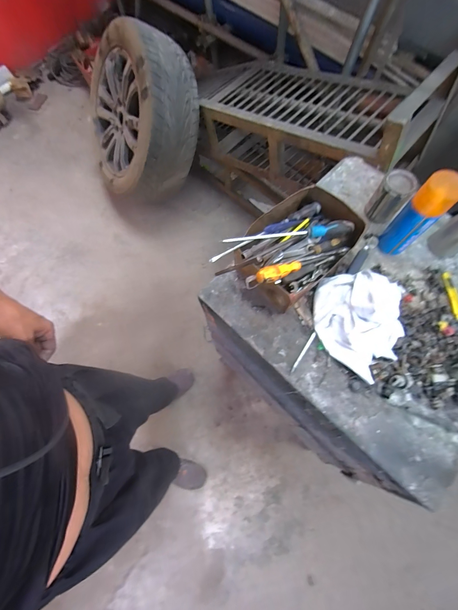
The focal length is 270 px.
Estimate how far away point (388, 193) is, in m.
0.608
